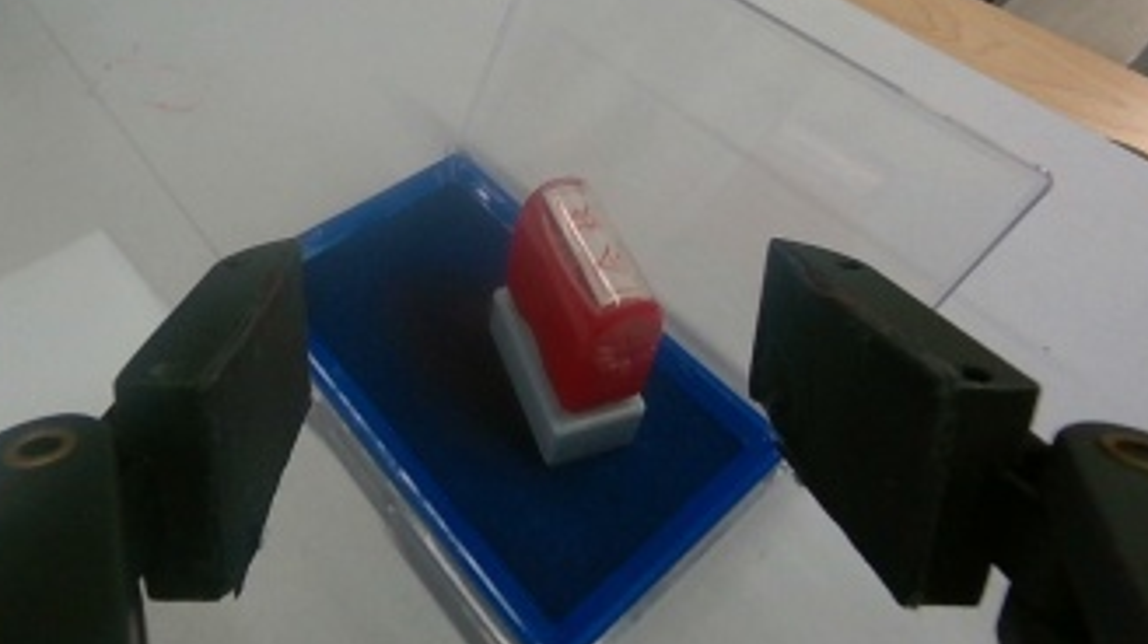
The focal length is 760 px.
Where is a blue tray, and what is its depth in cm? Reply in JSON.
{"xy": [565, 537], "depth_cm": 17.2}
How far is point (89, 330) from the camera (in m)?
0.218
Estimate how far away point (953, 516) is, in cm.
7.1
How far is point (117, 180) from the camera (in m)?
0.259
